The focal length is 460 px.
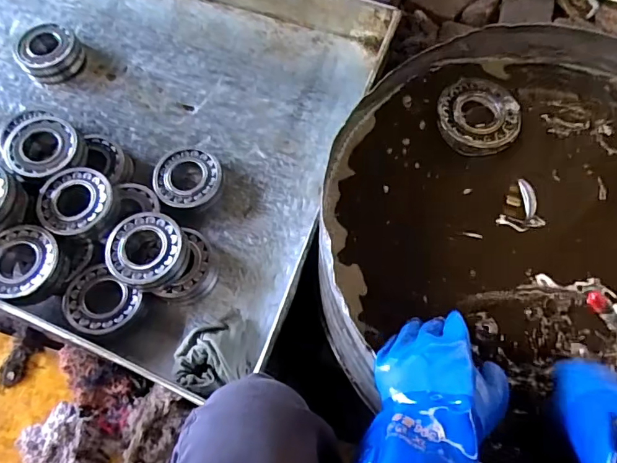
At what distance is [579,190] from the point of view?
1.970ft

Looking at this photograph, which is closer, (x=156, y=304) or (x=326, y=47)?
(x=156, y=304)

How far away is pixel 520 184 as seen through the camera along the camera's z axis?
0.61 meters

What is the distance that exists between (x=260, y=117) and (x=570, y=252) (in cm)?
53.9

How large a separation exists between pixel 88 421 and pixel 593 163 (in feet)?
2.69

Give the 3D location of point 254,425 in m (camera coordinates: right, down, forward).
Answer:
(-0.038, 0.135, 0.323)

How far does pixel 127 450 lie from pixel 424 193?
1.948 feet

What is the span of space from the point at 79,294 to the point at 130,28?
1.709 ft

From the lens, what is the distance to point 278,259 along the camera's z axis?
742 millimetres

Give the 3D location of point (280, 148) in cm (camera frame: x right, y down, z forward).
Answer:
(-4.9, -14.7, 81.8)

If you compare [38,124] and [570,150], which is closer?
[570,150]

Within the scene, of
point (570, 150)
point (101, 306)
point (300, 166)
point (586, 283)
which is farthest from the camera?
point (300, 166)

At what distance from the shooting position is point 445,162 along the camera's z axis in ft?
2.03

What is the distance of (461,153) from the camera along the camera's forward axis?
62.5cm

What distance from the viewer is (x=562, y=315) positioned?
0.53 m

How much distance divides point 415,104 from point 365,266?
0.24m

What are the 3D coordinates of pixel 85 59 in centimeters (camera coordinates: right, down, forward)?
(-41.3, -31.8, 85.9)

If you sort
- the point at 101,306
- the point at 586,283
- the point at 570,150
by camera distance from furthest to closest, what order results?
the point at 101,306 → the point at 570,150 → the point at 586,283

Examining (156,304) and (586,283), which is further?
(156,304)

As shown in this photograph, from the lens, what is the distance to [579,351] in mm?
510

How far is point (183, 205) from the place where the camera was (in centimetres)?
74.2

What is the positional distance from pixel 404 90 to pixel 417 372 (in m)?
0.39

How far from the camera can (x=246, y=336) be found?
68.6 centimetres
